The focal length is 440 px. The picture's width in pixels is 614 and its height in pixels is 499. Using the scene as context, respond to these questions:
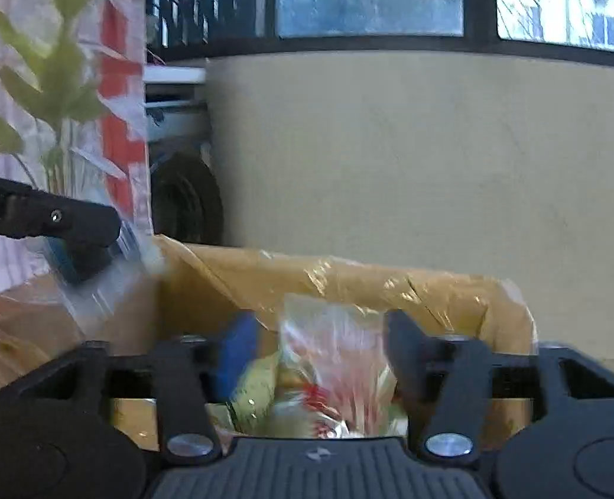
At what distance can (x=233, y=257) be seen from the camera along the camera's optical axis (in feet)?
1.15

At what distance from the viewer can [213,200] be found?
1.39 m

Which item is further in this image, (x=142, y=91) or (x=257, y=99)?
(x=257, y=99)

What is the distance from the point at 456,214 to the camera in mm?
1293

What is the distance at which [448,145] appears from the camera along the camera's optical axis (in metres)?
1.24

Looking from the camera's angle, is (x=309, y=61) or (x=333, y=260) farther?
(x=309, y=61)

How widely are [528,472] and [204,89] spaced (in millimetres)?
1550

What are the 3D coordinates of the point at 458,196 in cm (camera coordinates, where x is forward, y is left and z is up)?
(127.5, -45.5, 15.5)

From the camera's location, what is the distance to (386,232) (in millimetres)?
1380

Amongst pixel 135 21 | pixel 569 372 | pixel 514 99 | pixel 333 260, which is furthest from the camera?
pixel 514 99

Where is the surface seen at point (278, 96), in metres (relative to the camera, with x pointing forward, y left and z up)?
(1.364, 0.093, 0.491)

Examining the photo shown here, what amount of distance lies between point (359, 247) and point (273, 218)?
30.2 centimetres

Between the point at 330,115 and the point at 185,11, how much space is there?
821 millimetres

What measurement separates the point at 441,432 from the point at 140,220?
2.791 feet

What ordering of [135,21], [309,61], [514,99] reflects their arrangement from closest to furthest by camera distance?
[135,21]
[514,99]
[309,61]

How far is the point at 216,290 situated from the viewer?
354 mm

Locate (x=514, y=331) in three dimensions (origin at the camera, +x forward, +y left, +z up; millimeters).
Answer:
(219, -112, -46)

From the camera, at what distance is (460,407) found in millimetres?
68

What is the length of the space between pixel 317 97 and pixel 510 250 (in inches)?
30.29

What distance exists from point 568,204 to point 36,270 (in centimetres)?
135.3

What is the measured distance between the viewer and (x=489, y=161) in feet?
3.98

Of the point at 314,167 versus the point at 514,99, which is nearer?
the point at 514,99

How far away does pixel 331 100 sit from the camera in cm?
131.4
